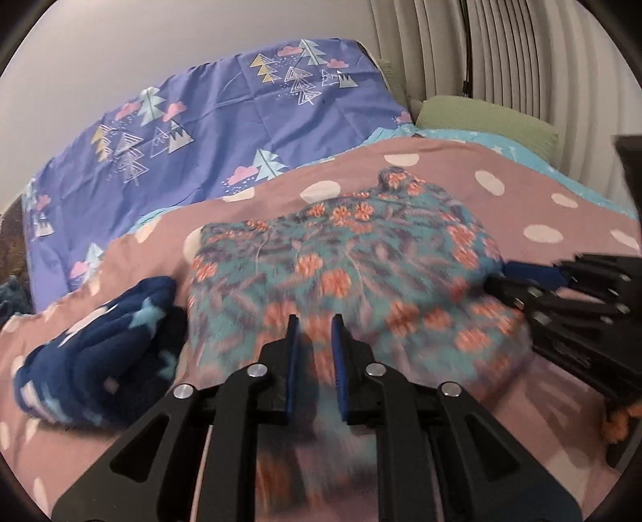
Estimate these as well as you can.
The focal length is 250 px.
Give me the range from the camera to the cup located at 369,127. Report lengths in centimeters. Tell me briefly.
I can't spot any cup.

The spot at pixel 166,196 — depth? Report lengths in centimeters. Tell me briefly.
Approximately 58.5 cm.

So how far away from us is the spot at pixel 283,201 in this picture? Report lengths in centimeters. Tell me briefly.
39.1 cm, roughly.

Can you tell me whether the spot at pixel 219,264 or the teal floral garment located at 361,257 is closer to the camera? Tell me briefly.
The closer one is the teal floral garment located at 361,257.

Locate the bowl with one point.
The camera can't see the bowl from here.

